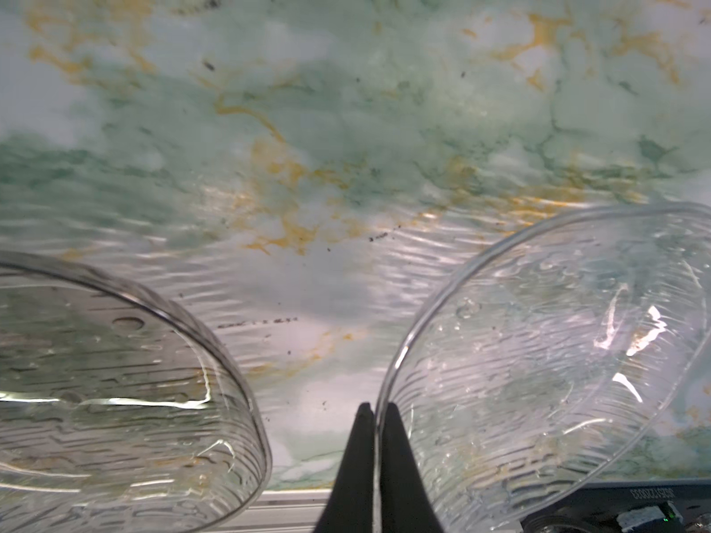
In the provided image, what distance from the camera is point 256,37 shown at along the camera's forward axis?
6.6cm

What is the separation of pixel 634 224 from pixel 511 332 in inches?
2.28

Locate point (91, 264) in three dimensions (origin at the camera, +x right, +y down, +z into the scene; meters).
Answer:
(-0.077, -0.001, 0.094)

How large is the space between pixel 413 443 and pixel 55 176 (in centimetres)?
16.7

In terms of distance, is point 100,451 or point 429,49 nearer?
point 429,49

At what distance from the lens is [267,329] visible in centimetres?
11.4

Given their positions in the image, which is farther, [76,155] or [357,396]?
[357,396]

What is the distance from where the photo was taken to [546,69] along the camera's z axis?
0.238 feet

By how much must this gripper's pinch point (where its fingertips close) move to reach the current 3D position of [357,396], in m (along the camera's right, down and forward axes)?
(-0.005, 0.010, 0.043)

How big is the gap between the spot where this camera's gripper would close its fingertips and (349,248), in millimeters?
51

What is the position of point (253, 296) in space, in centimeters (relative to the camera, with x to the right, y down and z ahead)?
(-3.4, 0.9, 10.5)

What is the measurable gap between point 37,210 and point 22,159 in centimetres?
1.3

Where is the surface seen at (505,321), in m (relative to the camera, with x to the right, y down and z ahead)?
(0.062, 0.021, 0.120)

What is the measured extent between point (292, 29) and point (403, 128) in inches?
1.34

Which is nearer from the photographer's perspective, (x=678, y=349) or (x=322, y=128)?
(x=322, y=128)

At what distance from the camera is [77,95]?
71mm

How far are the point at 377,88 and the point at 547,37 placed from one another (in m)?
0.044

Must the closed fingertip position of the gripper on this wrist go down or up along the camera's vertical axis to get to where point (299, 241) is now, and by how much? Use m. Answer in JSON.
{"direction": "up", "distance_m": 0.053}

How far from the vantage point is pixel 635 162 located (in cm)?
8.8

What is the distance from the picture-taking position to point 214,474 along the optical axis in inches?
6.31

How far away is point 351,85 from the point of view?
7.2 centimetres

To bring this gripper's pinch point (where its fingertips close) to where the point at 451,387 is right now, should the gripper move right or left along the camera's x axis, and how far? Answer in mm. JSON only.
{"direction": "right", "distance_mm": 39}

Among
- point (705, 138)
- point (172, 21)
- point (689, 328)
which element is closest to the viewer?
point (172, 21)

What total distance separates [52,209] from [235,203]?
46 mm

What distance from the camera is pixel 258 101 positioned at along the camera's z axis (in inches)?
2.88

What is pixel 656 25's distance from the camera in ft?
0.224

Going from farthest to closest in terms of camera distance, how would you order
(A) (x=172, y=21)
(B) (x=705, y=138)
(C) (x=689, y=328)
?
(C) (x=689, y=328) → (B) (x=705, y=138) → (A) (x=172, y=21)
